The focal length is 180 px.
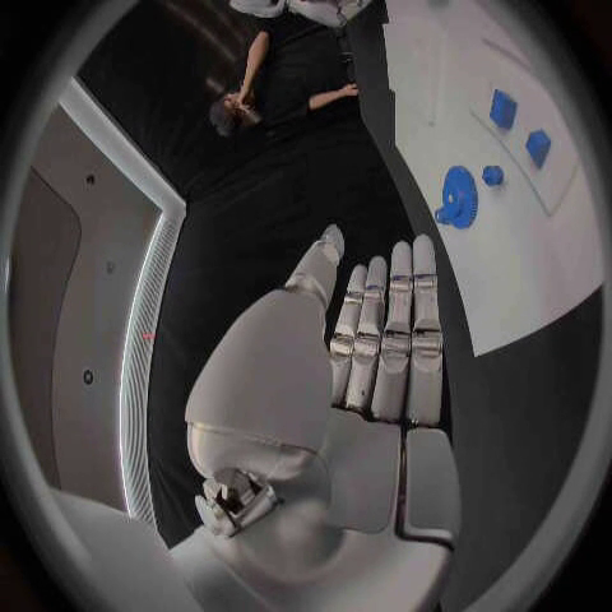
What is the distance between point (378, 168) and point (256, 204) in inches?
29.01

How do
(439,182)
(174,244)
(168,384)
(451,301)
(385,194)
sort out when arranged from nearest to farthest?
(439,182)
(451,301)
(385,194)
(168,384)
(174,244)

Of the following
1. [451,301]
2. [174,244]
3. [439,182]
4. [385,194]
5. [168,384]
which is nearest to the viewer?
[439,182]

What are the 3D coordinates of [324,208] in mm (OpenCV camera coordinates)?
(81, -397, 813)

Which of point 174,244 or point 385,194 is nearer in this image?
point 385,194

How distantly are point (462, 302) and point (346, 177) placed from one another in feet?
2.715

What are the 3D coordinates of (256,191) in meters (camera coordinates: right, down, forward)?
(-0.344, -0.617, 1.031)

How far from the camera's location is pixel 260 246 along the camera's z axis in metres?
0.894

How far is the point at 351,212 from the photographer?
2.484 ft

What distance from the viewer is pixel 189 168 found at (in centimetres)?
118.3

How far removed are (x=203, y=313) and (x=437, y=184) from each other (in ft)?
3.712

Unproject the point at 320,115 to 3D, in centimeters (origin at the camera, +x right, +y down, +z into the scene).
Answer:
(8.6, -106.8, 91.9)

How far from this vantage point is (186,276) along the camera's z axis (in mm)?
1095

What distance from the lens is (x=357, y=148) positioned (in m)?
0.840

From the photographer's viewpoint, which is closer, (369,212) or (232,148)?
(369,212)

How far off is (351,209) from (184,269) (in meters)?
1.236

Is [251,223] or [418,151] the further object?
[251,223]

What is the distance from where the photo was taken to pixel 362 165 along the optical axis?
2.628ft

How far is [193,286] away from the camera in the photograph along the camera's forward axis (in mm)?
1034

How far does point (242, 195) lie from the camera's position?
3.539ft

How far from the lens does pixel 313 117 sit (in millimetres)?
935

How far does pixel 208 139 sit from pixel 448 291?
1.700 m

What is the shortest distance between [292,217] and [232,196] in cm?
61.0
